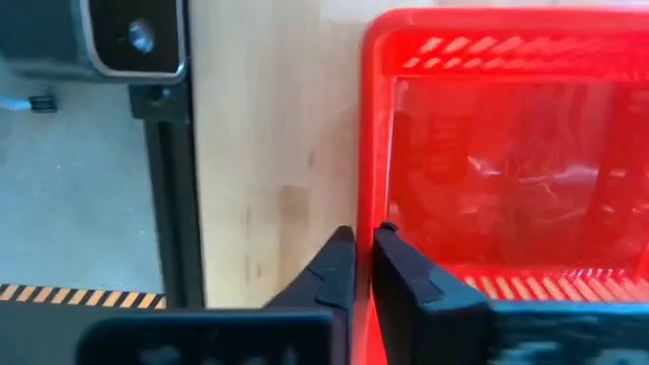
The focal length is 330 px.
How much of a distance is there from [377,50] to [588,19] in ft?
0.179

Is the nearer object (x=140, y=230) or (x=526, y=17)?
(x=526, y=17)

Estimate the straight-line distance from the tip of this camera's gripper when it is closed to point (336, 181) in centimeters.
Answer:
3.8

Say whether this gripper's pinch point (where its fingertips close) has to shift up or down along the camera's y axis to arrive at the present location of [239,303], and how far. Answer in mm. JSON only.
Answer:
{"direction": "down", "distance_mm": 41}

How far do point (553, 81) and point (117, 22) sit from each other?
5.70 inches

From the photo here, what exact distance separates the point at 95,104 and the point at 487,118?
0.521 ft

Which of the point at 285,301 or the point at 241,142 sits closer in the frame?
the point at 285,301

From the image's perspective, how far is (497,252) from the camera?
5.70 inches

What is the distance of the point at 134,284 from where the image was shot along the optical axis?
0.527 ft

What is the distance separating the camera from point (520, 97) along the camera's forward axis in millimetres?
126

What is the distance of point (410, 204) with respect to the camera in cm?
13.9

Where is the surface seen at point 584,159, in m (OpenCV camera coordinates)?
(0.103, -0.009, 0.132)

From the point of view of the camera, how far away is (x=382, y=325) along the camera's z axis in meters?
0.084

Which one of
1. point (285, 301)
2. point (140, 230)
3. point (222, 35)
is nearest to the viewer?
point (285, 301)

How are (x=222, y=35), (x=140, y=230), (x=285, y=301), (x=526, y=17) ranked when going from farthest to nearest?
(x=140, y=230) → (x=222, y=35) → (x=526, y=17) → (x=285, y=301)

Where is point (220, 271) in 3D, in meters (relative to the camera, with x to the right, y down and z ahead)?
(-0.053, 0.042, 0.157)

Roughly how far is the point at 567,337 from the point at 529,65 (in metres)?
0.111

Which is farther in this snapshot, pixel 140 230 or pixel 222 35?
pixel 140 230

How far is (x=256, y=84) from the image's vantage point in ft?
0.426

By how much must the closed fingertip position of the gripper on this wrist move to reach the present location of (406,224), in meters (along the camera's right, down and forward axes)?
(0.022, 0.000, 0.033)

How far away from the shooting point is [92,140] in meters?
0.139

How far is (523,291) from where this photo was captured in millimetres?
139

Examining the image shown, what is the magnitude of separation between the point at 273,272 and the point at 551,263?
12.6 cm

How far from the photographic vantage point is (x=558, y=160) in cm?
13.2

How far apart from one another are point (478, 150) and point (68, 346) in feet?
0.747

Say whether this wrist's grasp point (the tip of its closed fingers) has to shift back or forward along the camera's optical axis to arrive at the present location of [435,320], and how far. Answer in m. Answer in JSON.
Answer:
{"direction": "back", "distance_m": 0.055}

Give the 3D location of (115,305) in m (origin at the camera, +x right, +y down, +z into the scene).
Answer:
(-0.109, 0.062, 0.165)
